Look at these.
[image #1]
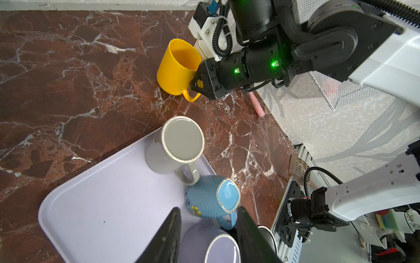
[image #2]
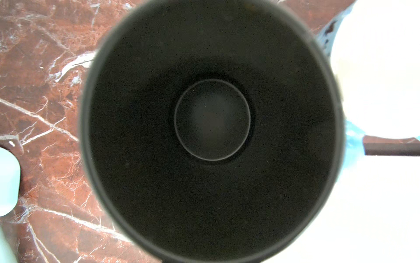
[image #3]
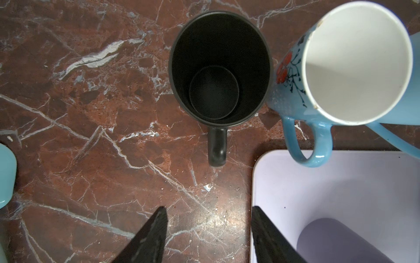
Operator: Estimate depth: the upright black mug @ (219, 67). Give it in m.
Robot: 0.199 m.
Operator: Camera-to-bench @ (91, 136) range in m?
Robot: 0.206 m.
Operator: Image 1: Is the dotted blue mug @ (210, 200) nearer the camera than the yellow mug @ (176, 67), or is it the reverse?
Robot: The dotted blue mug.
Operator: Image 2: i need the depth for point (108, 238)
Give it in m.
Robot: 0.209 m.
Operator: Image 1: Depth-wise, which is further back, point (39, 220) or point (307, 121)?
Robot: Point (307, 121).
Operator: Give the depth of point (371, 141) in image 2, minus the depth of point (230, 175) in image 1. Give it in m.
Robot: -0.225 m.
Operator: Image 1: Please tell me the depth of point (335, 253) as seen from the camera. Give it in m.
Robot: 0.552 m.
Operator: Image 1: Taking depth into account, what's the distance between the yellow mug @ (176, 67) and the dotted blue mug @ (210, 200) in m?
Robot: 0.249 m.
